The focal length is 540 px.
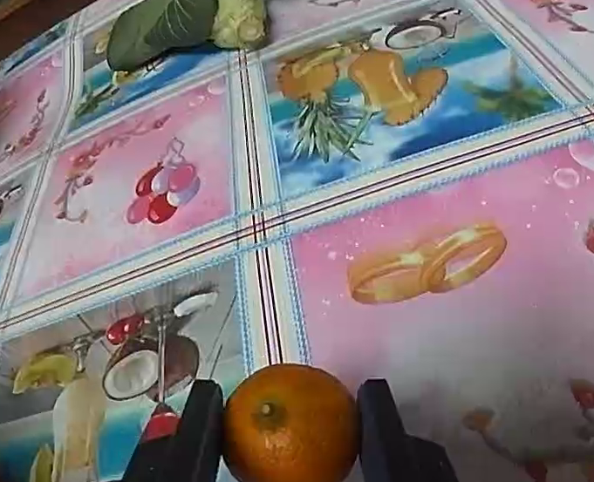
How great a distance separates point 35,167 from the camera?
332 mm

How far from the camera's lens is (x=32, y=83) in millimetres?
419

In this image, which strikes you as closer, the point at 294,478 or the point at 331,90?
the point at 294,478

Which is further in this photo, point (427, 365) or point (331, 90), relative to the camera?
point (331, 90)

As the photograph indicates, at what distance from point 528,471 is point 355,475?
4.7cm

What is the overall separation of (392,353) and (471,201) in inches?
2.55

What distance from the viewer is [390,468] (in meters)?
0.086

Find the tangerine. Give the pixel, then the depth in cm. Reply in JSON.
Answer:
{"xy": [290, 431], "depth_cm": 10.2}

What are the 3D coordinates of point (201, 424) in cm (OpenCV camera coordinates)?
(-1.8, 3.5, 9.8)

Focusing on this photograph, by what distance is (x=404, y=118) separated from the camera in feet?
0.747

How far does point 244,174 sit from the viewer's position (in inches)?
9.42

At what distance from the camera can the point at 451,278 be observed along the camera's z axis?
0.168 metres

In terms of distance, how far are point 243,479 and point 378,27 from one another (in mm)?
258

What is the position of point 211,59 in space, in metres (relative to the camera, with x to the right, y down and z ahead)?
(-0.055, -0.119, 0.335)

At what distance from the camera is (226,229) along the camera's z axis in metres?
0.219

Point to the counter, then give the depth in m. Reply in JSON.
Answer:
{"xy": [467, 176], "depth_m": 0.193}

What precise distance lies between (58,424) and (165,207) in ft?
0.361

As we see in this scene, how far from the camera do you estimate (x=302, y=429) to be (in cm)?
10.2

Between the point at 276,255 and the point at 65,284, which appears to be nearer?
the point at 276,255
